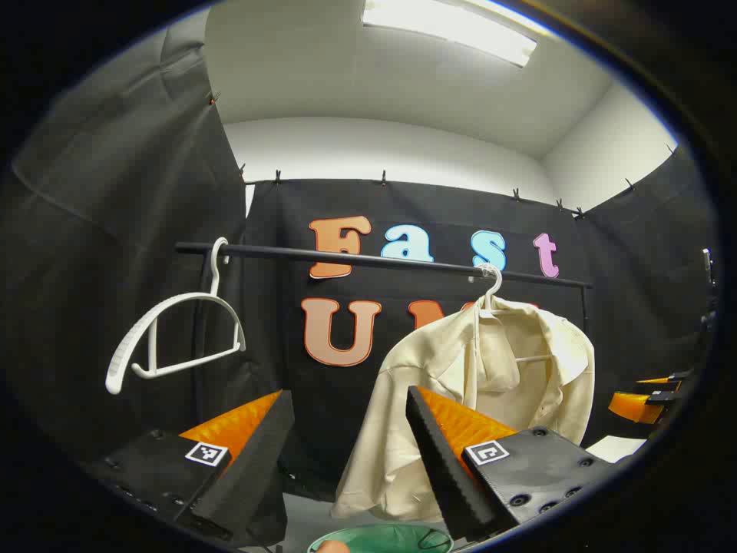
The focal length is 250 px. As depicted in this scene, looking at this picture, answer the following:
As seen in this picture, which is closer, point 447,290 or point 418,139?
point 447,290

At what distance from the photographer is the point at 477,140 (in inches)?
80.15

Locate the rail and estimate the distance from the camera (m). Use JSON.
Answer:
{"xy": [380, 262], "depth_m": 0.358}

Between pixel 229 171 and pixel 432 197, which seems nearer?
pixel 229 171

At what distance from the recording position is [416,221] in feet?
3.779

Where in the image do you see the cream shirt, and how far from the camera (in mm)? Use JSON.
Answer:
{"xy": [473, 399], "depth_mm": 331}

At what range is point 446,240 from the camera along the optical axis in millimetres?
1108

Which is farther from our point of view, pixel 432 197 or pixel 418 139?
pixel 418 139

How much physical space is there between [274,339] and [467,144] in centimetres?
252.1

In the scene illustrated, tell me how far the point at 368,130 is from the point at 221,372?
2.314 metres

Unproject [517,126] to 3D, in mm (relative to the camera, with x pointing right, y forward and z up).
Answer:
(1669, 1794, 1839)

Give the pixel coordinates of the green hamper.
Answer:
(388, 541)

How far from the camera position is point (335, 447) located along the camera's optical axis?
0.860 metres

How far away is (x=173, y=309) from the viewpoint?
50.5 centimetres

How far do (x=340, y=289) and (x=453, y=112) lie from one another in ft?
7.600

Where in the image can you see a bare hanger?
(173, 330)

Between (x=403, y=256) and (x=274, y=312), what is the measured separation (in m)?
0.637

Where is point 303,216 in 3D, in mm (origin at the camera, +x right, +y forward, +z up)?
(-315, 1143, 333)

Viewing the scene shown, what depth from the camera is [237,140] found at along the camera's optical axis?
5.660 feet

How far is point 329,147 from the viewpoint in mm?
1768

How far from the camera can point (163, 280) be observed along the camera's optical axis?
1.482 ft
